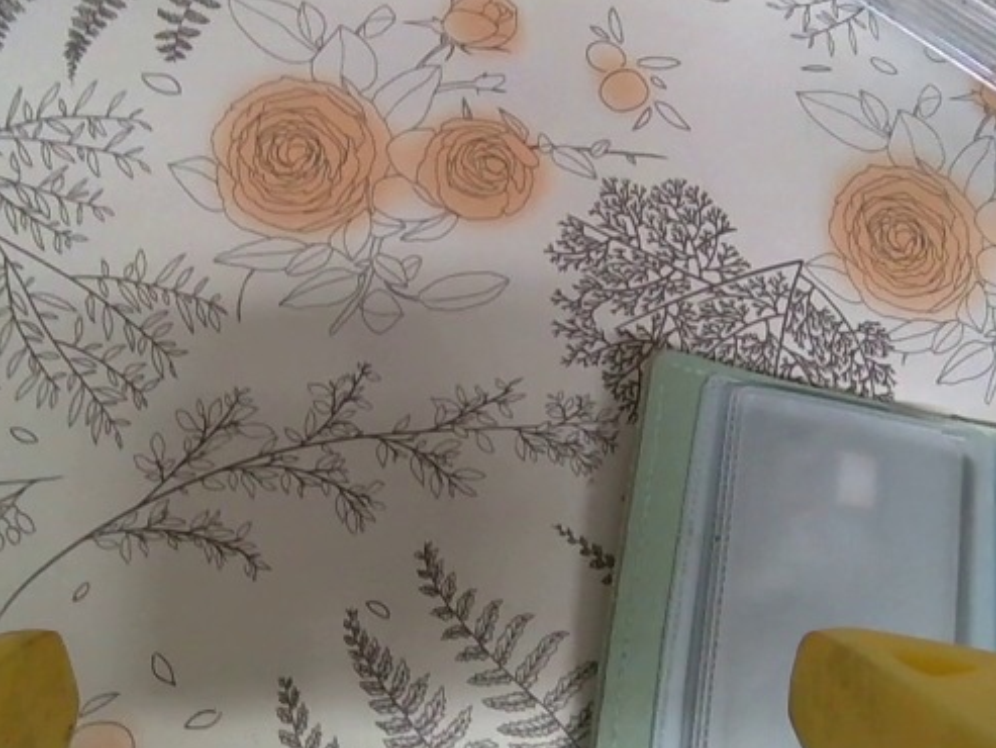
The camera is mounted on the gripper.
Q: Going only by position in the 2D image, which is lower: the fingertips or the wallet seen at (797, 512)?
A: The fingertips are lower in the 2D image.
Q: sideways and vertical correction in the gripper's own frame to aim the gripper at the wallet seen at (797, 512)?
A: It's 0.070 m right and 0.024 m down.
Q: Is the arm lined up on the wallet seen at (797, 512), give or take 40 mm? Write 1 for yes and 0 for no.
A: 0
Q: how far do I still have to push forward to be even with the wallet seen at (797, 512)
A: Around 0.063 m to go.
